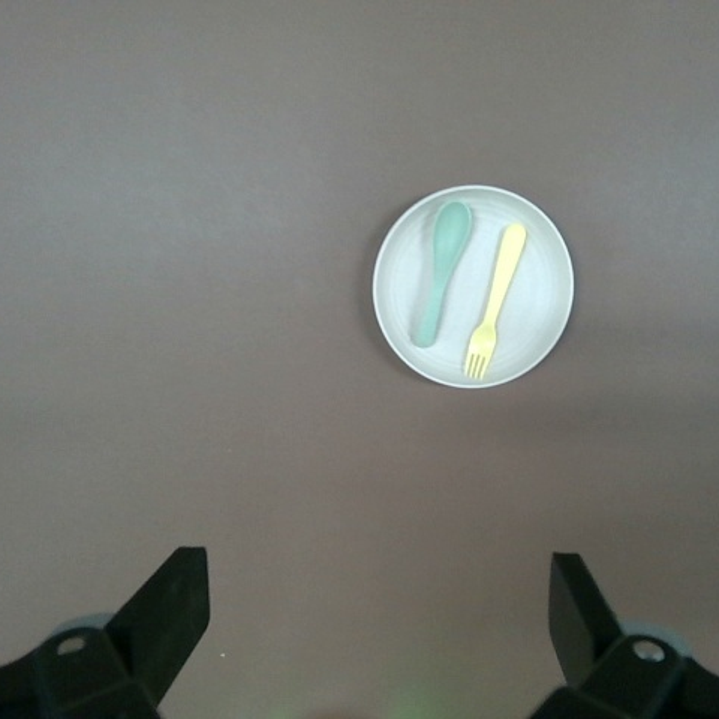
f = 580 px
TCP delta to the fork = 7.8 centimeters right, then 5.0 centimeters up, then 43.9 centimeters forward.
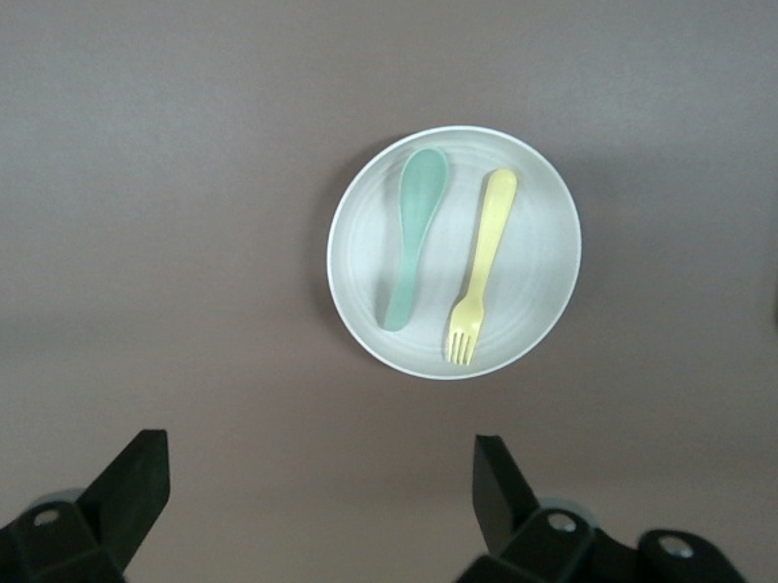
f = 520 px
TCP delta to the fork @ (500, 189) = 12.4 centimeters right, then 10.2 centimeters up, then 25.0 centimeters forward.
